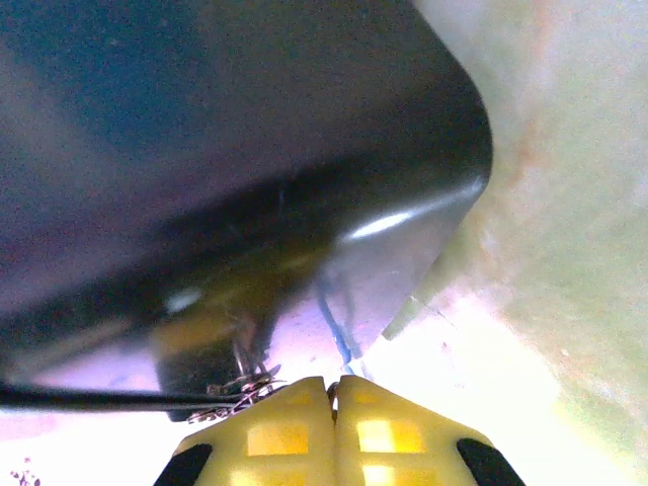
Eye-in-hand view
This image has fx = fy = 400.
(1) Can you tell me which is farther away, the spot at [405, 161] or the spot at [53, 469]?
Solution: The spot at [53, 469].
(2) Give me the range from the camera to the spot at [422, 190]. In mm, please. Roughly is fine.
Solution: 61mm.
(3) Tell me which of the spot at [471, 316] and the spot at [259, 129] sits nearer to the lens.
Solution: The spot at [259, 129].
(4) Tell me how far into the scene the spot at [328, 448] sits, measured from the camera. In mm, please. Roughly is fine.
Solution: 62mm.
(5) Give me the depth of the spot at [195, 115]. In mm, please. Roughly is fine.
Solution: 54mm.
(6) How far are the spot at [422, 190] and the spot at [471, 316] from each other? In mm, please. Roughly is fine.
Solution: 59mm.
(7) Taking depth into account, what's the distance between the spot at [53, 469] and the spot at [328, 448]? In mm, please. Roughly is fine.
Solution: 840mm.
